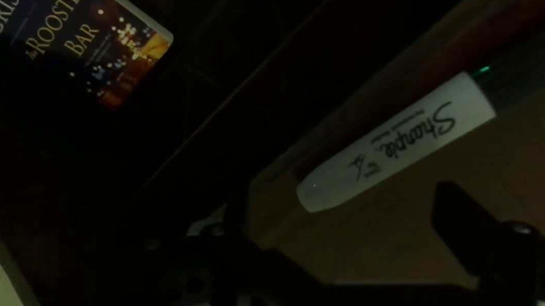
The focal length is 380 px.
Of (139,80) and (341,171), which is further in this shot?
(139,80)

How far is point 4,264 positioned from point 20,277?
0.019 m

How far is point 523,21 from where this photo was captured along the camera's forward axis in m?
0.138

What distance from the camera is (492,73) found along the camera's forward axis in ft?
0.467

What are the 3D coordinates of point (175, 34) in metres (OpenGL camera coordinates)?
(-0.098, 0.120, -0.379)

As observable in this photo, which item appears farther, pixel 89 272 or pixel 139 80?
pixel 139 80

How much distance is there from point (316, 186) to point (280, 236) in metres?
0.052

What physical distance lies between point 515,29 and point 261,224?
0.141 metres

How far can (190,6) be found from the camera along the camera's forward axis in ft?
1.201

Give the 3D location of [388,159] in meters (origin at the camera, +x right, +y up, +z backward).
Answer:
(0.049, -0.003, -0.158)

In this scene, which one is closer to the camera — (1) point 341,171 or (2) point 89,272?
(1) point 341,171

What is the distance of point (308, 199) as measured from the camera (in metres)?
0.173

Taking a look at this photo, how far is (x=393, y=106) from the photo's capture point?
158 mm

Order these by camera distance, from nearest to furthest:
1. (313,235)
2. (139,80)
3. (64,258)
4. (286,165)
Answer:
(286,165)
(313,235)
(64,258)
(139,80)

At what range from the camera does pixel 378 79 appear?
15.0 centimetres

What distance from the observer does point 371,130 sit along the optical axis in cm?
16.4

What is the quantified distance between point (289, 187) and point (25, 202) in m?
0.250

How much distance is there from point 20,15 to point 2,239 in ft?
0.621

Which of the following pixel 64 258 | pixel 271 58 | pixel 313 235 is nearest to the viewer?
pixel 313 235

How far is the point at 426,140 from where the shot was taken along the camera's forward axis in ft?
0.502

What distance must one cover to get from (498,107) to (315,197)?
82 mm

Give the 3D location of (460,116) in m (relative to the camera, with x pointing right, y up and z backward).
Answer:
(0.073, 0.014, -0.147)

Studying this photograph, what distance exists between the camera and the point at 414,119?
0.499 ft
